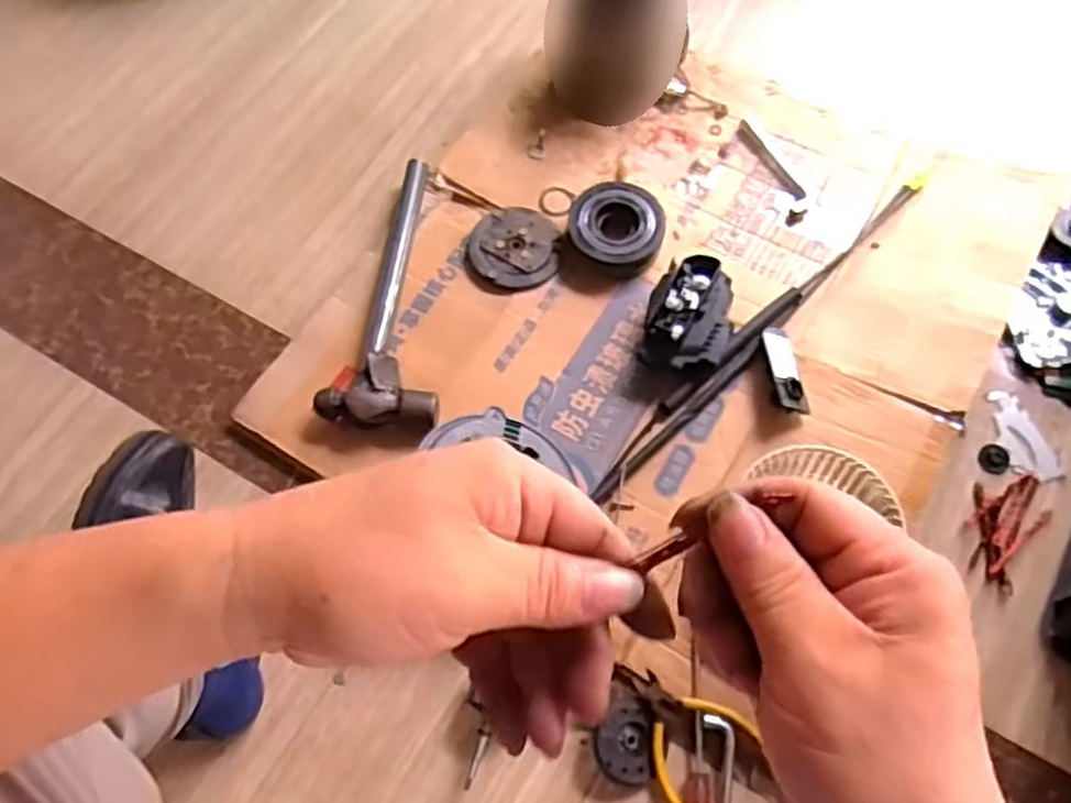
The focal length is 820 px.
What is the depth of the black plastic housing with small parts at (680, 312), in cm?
85.6
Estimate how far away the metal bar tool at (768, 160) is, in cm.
98.8
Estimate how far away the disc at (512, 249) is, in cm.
93.7
